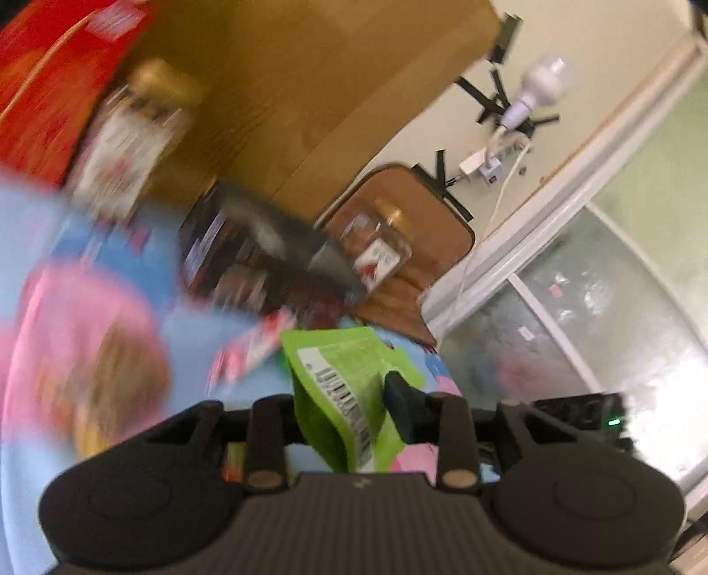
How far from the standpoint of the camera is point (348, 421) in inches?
3.92

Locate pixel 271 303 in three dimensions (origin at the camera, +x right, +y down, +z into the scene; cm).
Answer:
(-9.3, -0.1, 32.7)

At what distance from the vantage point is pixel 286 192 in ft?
1.574

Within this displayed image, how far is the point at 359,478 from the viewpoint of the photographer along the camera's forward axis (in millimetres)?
60

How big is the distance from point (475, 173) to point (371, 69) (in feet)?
0.904

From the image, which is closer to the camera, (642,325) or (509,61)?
(509,61)

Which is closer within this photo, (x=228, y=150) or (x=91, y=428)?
(x=91, y=428)

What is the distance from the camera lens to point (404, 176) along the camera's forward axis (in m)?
0.527

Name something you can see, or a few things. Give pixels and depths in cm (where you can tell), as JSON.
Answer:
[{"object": "big cardboard box", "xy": [309, 88], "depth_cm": 36.6}, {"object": "red box", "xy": [48, 79]}, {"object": "green pouch", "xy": [341, 389]}, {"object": "blue cloth", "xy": [27, 212]}, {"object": "clear jar", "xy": [376, 248]}]

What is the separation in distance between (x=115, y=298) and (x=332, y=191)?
1.267ft

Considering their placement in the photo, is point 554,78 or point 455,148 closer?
point 554,78

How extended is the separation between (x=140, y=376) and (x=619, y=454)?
0.754 feet

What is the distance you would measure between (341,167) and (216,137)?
0.201 meters

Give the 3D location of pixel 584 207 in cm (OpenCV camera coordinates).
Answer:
(54.2, -23.5, 64.4)

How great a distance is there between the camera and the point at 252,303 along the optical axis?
1.029ft

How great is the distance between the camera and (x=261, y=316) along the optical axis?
1.093 feet

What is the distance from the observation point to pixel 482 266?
2.519 ft

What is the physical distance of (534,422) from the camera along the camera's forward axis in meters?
0.082
